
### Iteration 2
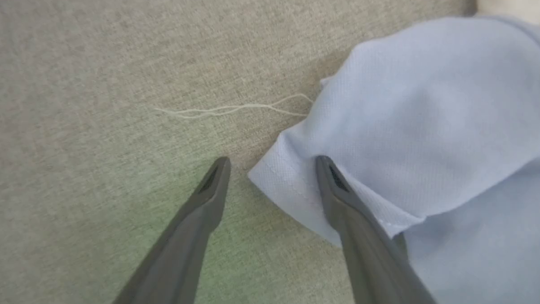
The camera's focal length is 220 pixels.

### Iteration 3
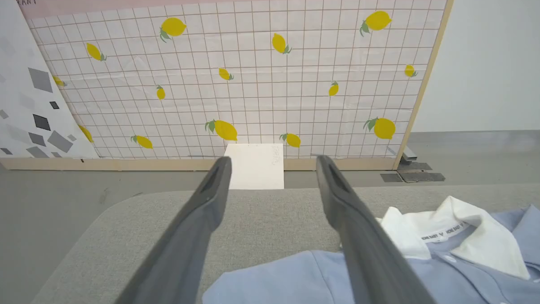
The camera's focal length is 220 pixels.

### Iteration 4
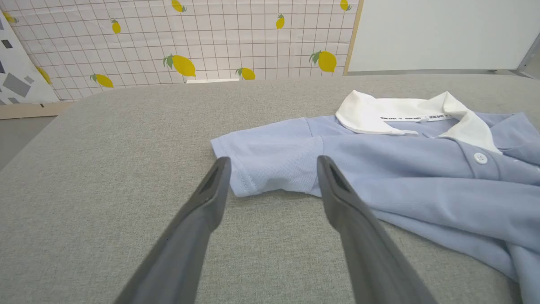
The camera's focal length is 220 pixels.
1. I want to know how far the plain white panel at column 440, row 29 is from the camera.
Looks like 41 inches.
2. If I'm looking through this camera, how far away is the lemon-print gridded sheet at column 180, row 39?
That's 31 inches.
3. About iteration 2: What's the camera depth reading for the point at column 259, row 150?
4 inches or so.
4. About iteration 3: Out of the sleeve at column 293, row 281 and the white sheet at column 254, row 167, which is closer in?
The sleeve, I think.
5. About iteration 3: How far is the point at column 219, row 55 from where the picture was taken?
Close to 26 inches.
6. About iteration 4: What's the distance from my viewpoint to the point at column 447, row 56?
I'd estimate 45 inches.
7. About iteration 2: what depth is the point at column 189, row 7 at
Close to 4 inches.
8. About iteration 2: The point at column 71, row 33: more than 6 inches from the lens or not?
no
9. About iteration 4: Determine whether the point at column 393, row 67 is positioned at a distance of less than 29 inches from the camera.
no
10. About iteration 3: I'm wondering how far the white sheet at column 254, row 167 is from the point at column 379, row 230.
The distance is about 27 inches.
